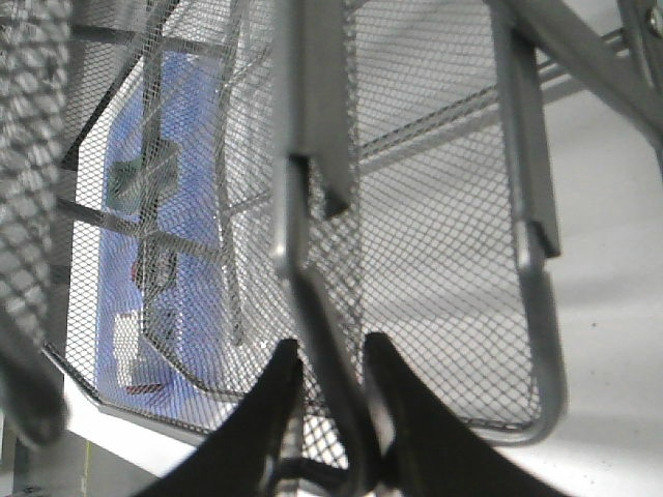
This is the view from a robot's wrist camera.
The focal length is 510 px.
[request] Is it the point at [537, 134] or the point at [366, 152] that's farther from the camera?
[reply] The point at [366, 152].
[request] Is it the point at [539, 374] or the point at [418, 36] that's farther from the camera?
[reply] The point at [418, 36].
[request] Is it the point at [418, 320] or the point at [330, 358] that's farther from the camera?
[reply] The point at [418, 320].
